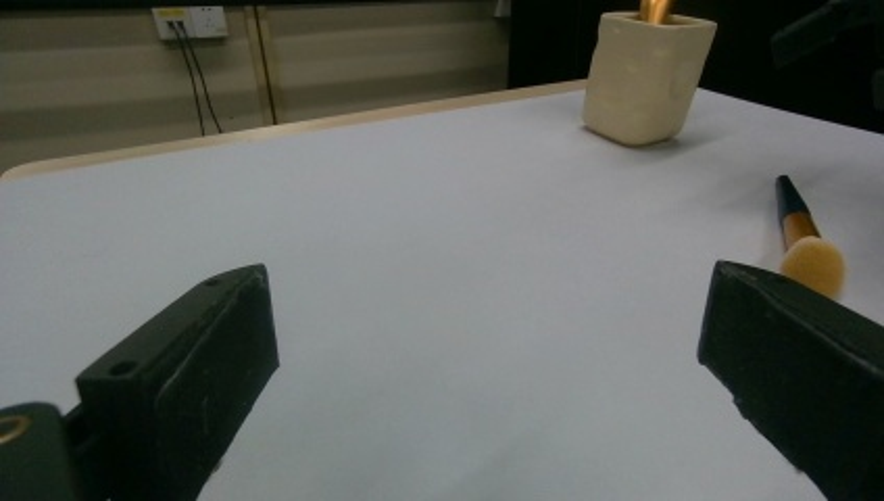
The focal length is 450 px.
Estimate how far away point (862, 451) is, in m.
0.060
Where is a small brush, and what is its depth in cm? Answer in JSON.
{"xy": [812, 266], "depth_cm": 25.5}
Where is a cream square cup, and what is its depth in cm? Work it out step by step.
Position in the image: (649, 57)
Endpoints: (590, 66), (694, 88)
Span in pixels = √((694 - 590)² + (88 - 66)²) = 106 px
True span ≈ 9.7 cm
Distance from the camera = focal length × true span / span in pixels = 450 × 9.7 / 106 = 41.2 cm
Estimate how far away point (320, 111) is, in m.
1.552
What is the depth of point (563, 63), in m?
1.311
